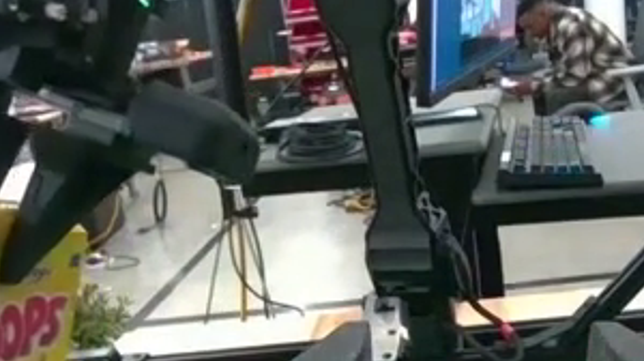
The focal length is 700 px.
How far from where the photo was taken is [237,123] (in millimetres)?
304

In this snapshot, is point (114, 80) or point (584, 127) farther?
point (584, 127)

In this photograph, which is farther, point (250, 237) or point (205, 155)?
point (250, 237)

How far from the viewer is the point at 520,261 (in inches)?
118.35

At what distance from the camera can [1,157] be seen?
1.116 feet

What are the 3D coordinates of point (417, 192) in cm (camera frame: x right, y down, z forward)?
(8.8, 1.1, 62.6)

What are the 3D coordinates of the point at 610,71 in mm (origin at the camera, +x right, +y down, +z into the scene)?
(1750, -661, 4062)

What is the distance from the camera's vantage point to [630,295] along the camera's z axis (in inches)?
24.30

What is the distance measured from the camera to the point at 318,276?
128.45 inches

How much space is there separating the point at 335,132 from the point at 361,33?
59.7 centimetres

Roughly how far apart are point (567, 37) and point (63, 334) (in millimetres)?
4158

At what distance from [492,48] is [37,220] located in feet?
3.539

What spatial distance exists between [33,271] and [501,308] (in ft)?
1.836

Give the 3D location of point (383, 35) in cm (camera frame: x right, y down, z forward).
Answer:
(5.2, -11.7, 57.1)

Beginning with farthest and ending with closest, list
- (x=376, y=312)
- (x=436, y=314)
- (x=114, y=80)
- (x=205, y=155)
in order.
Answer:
(x=376, y=312) > (x=436, y=314) > (x=114, y=80) > (x=205, y=155)

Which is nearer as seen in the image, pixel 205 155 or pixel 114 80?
pixel 205 155

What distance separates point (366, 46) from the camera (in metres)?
0.579

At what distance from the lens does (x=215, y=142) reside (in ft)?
0.955

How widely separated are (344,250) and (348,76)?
9.750 ft

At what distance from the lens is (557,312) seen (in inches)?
28.48

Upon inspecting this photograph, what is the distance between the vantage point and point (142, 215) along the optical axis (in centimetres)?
479.5

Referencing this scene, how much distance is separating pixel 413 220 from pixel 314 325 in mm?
256

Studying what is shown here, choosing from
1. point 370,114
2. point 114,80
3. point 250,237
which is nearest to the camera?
point 114,80
